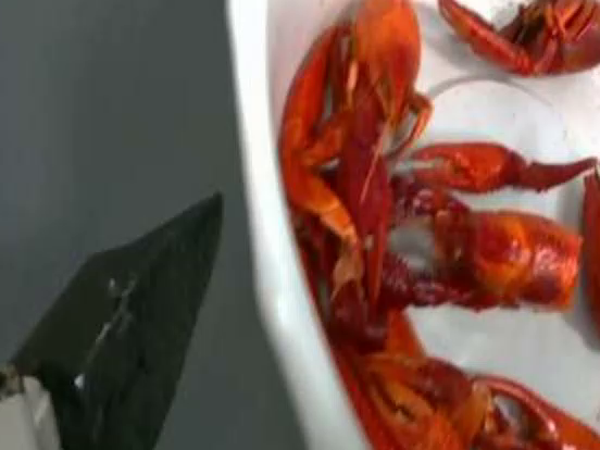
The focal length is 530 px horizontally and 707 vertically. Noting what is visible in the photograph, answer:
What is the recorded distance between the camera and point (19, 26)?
7.81 inches

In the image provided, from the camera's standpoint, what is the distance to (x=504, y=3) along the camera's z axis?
21.7 centimetres

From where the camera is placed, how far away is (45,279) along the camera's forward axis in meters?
0.177

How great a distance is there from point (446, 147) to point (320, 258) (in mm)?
67

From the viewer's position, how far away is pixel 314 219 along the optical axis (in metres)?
0.168

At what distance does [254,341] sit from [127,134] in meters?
0.070

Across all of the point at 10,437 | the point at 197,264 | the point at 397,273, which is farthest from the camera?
the point at 397,273

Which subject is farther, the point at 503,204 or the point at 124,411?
the point at 503,204

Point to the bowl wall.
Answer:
[296,324]

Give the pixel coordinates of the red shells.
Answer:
(449,272)

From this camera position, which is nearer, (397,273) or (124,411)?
(124,411)

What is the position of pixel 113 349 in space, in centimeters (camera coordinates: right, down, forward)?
(-2.9, 1.5, 9.1)

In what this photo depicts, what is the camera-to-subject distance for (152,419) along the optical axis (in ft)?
0.341

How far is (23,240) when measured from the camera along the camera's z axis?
0.589 ft

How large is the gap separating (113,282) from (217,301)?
87 mm

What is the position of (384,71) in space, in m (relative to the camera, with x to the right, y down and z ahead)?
(0.030, -0.041, 0.184)

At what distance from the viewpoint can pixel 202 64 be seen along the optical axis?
20.7cm

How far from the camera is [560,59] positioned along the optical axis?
205mm

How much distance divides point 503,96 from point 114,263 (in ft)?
0.569
